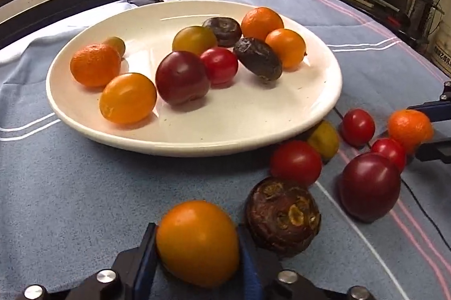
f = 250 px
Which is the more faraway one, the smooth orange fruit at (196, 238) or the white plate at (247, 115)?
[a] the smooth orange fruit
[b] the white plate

b

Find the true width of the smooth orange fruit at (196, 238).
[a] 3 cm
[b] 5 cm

a

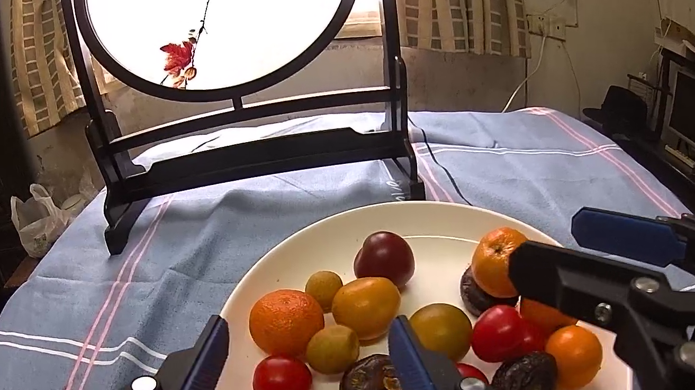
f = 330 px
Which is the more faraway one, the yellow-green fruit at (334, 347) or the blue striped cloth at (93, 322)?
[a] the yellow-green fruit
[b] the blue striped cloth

b

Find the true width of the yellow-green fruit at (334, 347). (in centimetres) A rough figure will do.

3 cm

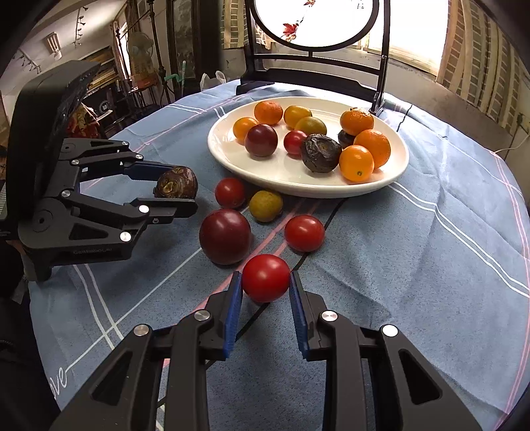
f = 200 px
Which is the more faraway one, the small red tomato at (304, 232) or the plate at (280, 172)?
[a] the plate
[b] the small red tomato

a

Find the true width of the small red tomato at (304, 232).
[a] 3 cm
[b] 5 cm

a

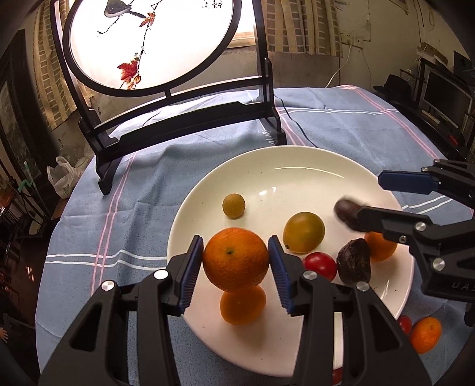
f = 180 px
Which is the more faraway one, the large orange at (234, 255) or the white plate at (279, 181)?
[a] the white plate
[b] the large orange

a

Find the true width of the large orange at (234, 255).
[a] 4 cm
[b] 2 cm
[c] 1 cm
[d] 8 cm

a

